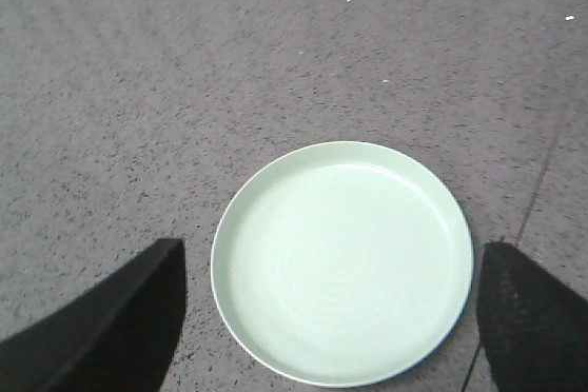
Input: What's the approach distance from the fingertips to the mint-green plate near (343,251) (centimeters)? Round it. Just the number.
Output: 23
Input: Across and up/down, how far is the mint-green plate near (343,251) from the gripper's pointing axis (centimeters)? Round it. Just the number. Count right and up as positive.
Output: [1, -14]
